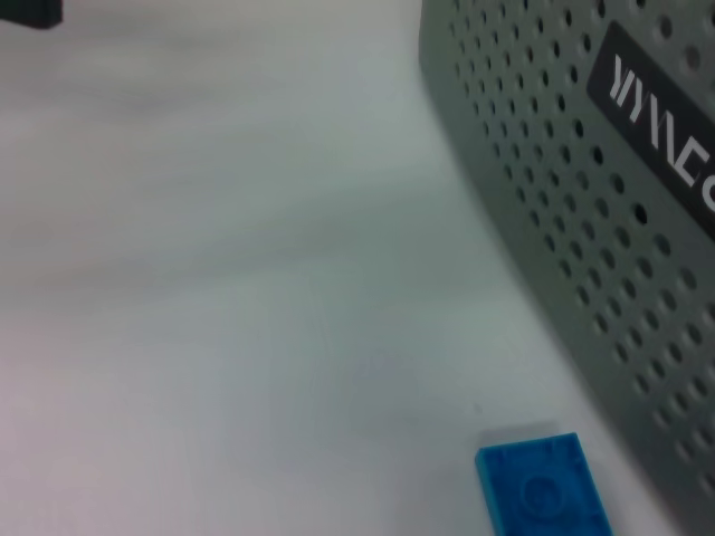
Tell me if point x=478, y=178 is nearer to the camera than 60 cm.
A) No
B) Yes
B
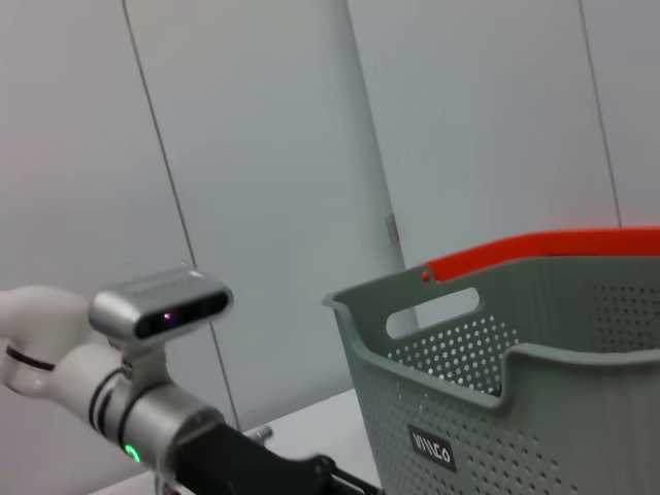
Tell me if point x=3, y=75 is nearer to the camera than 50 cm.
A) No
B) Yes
A
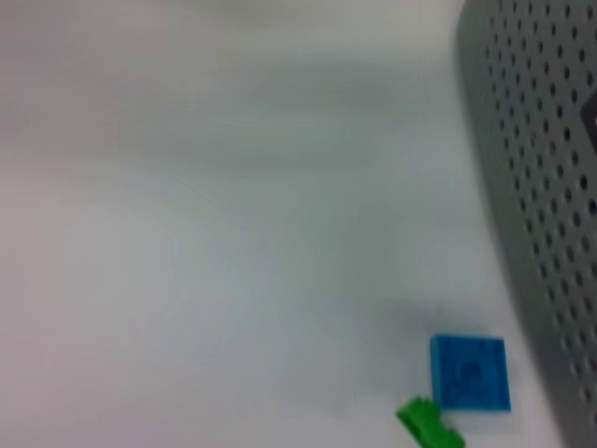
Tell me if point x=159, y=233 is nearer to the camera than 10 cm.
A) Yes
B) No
B
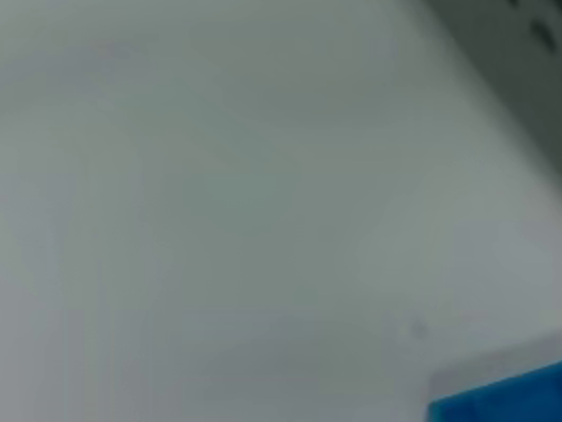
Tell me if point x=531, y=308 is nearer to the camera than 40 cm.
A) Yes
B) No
A
